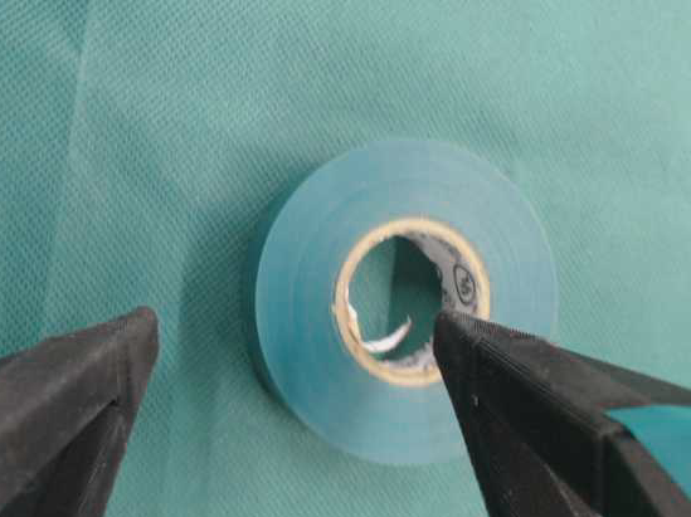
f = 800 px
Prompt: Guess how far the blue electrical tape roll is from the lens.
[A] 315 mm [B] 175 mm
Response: [B]

